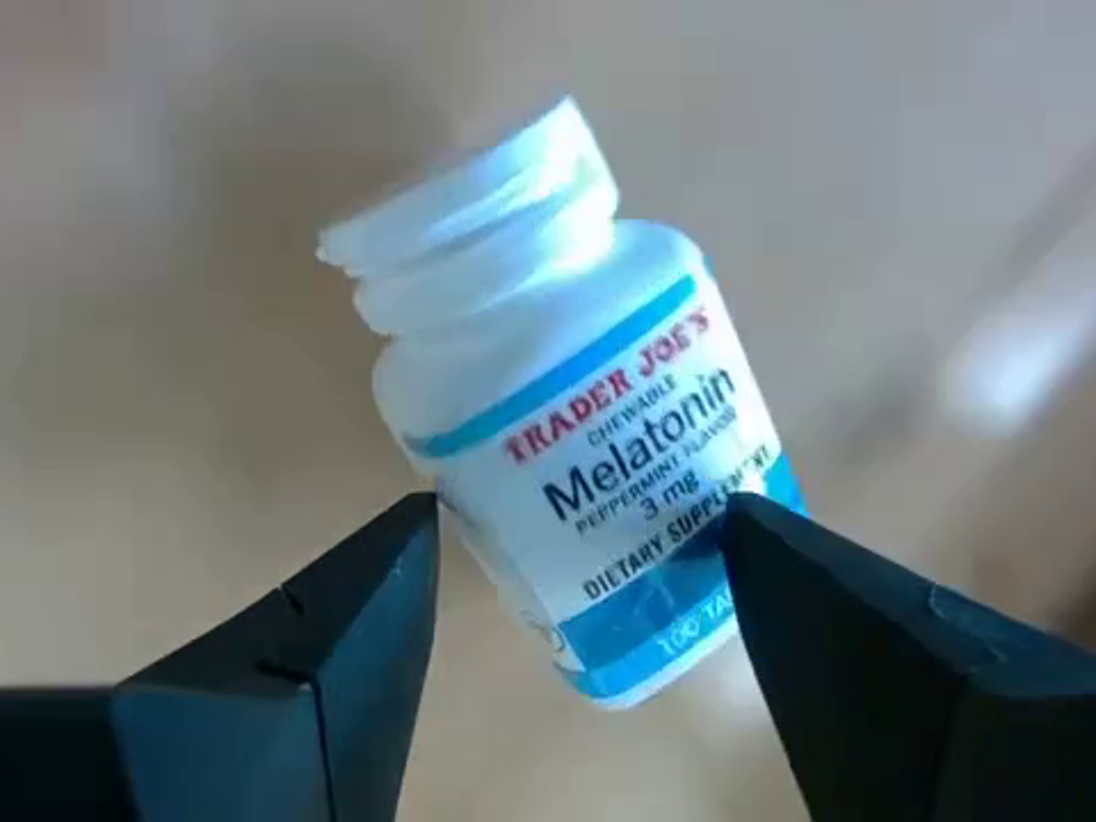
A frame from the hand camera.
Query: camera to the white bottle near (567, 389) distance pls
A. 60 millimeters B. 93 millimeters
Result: B
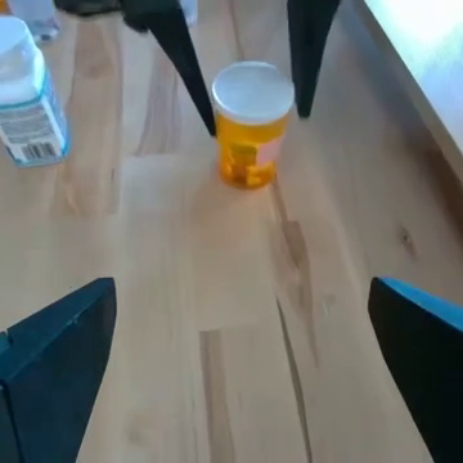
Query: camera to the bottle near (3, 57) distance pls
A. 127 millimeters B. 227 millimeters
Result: B
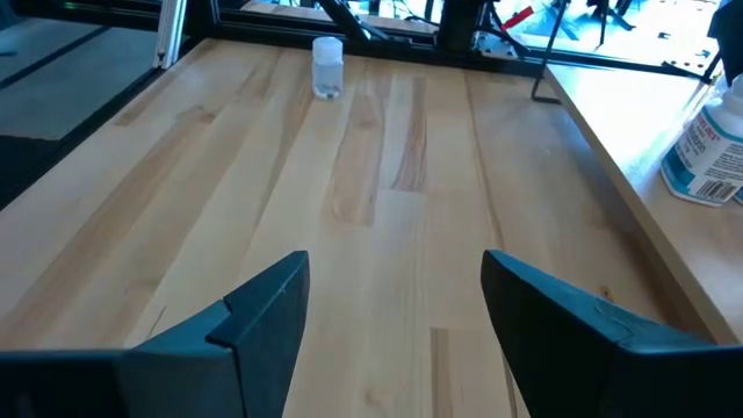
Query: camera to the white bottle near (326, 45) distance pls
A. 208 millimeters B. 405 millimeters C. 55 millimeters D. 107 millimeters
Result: B
